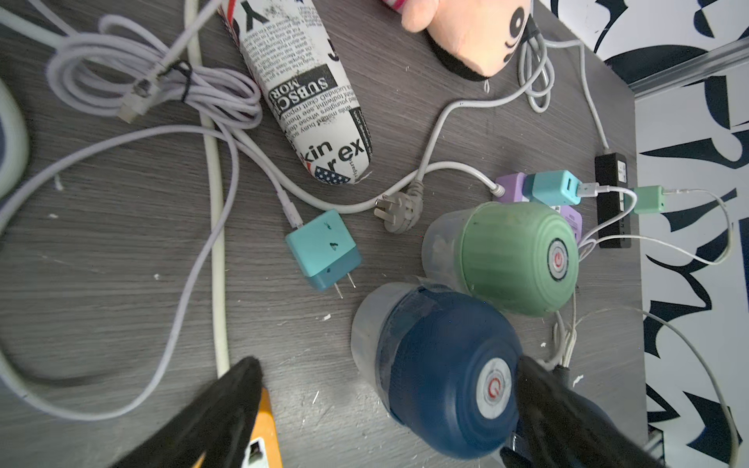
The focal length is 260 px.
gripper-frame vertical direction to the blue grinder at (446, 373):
Down.
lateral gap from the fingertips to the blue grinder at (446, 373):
Right: 0.03m.
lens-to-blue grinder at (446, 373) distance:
0.13m.
